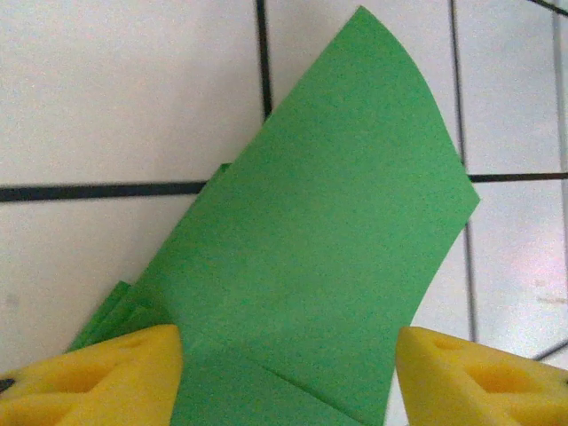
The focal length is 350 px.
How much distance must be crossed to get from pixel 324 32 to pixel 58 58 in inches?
3.31

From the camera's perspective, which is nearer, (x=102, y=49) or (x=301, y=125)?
(x=102, y=49)

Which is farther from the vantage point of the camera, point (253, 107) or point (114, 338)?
point (253, 107)

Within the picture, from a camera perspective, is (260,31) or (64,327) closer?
(64,327)

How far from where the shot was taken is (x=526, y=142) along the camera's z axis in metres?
0.189

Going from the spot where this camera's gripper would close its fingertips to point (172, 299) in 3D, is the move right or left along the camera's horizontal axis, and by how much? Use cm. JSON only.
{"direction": "left", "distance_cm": 3.1}

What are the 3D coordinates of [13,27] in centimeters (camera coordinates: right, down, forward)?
(-6.2, -4.3, 8.0)

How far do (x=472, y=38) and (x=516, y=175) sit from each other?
7.4cm

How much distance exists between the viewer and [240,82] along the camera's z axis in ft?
0.352

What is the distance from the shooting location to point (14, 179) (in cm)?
8.0

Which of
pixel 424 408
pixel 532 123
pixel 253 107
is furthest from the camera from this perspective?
pixel 532 123

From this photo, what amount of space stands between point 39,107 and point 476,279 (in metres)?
0.179

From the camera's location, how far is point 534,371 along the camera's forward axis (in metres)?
0.067

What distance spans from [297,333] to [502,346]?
0.125 metres

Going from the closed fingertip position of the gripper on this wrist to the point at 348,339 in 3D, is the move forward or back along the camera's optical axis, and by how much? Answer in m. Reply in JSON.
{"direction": "forward", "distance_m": 0.029}

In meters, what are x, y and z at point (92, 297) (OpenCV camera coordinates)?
(-0.047, 0.021, 0.087)

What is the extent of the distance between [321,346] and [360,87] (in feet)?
0.296

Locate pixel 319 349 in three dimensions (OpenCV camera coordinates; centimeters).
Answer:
(1.2, 4.5, 11.7)

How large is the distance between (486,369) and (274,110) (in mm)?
85

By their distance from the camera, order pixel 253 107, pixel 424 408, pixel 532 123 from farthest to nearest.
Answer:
pixel 532 123 > pixel 253 107 > pixel 424 408

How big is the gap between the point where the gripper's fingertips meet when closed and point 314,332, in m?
0.025

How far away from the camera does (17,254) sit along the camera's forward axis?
8.0 cm

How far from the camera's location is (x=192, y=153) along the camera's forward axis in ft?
0.327

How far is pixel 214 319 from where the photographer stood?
0.100 m

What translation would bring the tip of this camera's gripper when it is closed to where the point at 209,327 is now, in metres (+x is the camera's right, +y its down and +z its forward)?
(-0.022, -0.002, 0.006)

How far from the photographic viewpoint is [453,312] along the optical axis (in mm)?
156

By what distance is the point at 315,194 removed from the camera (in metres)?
0.117
